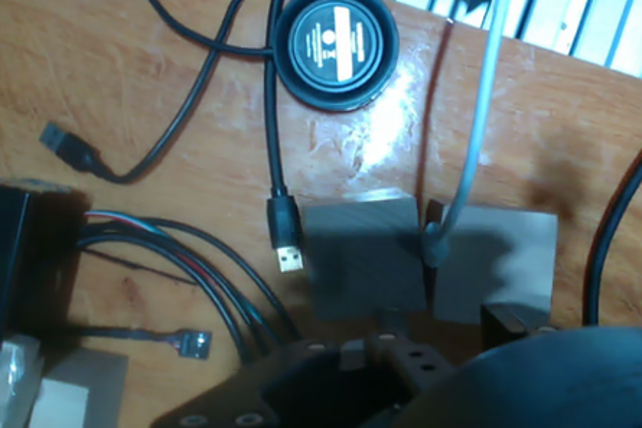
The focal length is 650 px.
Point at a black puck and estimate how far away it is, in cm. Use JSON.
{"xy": [336, 36], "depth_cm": 30.5}
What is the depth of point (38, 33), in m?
0.332
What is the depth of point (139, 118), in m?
0.330
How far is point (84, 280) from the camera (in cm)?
33.1
